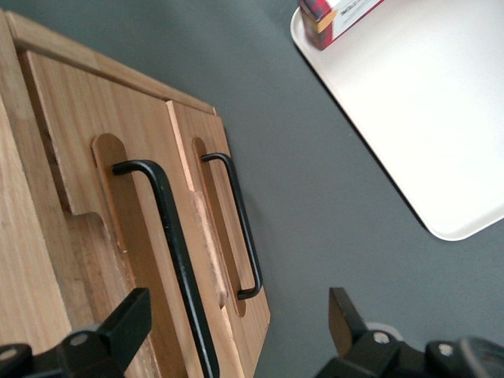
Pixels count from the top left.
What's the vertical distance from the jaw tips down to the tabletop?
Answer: 0.308 metres
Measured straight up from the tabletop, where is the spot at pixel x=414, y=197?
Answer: 0.000 metres
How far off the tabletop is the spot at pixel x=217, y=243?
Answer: 0.145 metres
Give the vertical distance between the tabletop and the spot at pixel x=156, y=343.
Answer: 0.287 metres
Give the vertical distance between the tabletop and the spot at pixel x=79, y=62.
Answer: 0.277 metres
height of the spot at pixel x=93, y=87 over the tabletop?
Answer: 0.267 metres
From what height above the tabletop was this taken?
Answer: 0.449 metres
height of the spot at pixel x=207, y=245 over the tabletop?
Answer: 0.156 metres
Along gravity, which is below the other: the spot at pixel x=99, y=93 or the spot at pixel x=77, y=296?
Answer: The spot at pixel x=99, y=93
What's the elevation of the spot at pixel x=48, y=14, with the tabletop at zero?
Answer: 0.000 metres
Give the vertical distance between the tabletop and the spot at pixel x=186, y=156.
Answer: 0.163 metres
